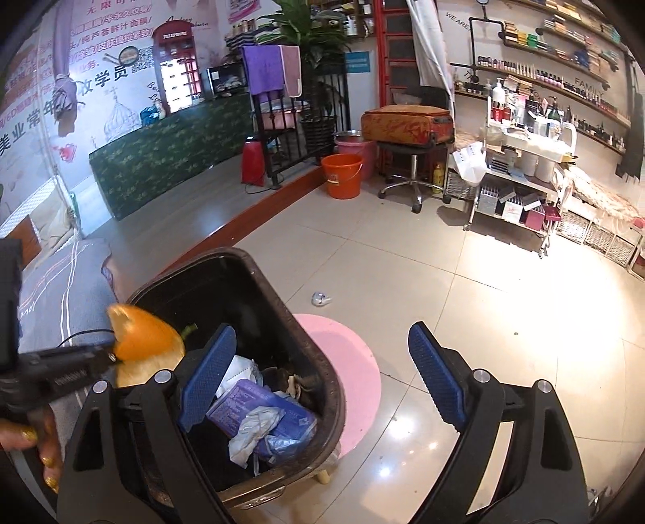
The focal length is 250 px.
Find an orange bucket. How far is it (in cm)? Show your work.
Location: (343, 175)
Opposite edges: (324, 176), (364, 175)
Size in pixels = √((364 − 324)² + (176 − 175)²) = 40 px
Real size ≈ 26.7 cm
Distance = focal length × real size ÷ size in pixels = 250 × 26.7 ÷ 40 = 166.9 cm
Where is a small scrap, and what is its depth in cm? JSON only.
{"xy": [321, 298], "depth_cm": 99.1}
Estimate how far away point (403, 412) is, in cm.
61.0
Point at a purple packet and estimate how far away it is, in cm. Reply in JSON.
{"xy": [258, 407], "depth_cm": 28.7}
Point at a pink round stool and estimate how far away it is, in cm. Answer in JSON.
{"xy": [347, 371], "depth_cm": 47.3}
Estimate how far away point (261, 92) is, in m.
1.152
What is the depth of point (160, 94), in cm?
179.2
